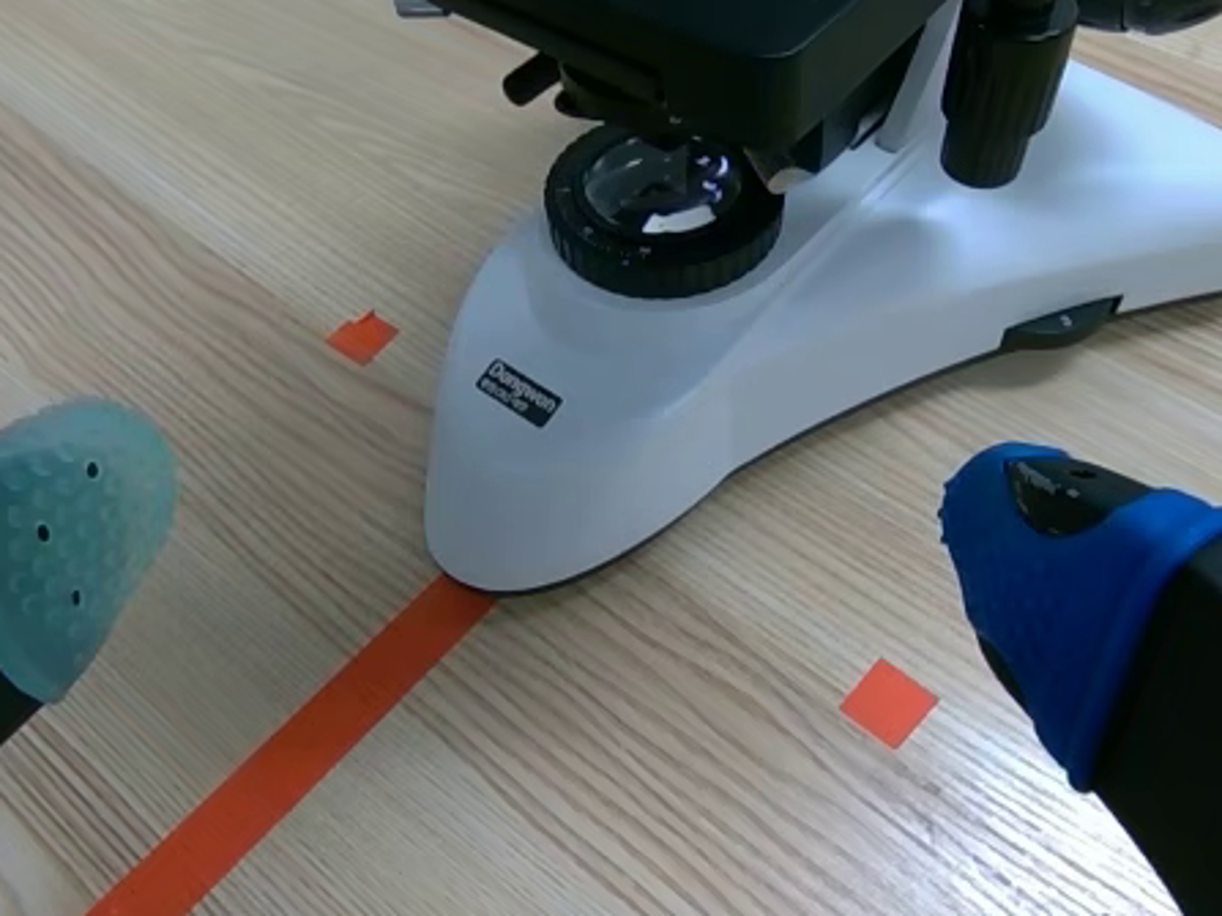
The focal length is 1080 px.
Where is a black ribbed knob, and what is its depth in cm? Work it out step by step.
Location: (671, 217)
Edges: (544, 200), (777, 233)
Apparent size = sqrt((777 - 544)^2 + (233 - 200)^2) = 235 px
Physical size ≈ 6.2 cm
Distance from the camera = focal length * physical size / apparent size = 1080 * 6.2 / 235 = 28.5 cm
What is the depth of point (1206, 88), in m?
0.444
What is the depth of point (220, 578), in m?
0.321
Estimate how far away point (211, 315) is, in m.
0.385
